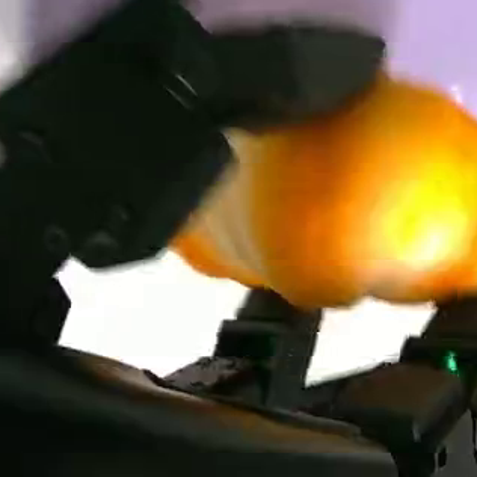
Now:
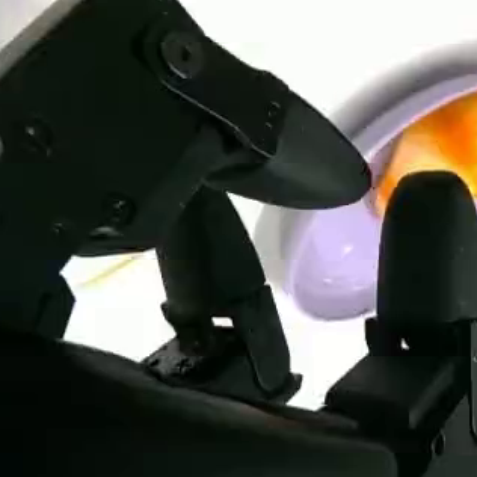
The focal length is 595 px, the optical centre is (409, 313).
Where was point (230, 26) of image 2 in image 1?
out of view
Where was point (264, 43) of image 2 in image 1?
out of view
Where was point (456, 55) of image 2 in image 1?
out of view
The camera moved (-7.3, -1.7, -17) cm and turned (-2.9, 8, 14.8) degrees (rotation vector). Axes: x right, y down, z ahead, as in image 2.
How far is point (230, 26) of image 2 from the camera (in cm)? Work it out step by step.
Match in image 1: out of view, so can't triangulate
Estimated depth ~ 20.3 cm
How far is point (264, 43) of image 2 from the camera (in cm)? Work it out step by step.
Match in image 1: out of view, so can't triangulate
Estimated depth ~ 21.8 cm
